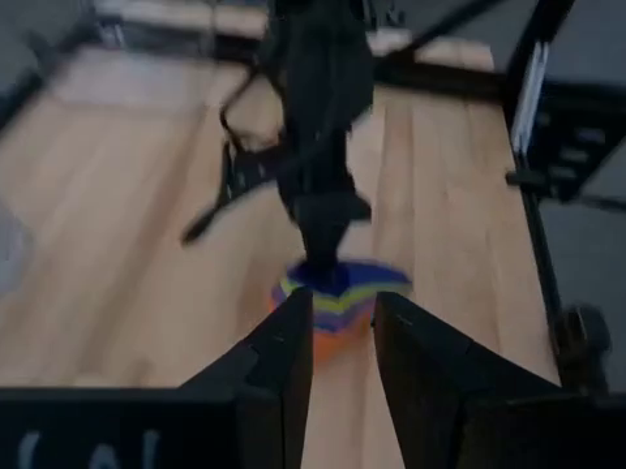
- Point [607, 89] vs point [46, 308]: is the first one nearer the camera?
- no
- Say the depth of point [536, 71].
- 63.5 cm
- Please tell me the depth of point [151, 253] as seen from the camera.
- 48.2 cm
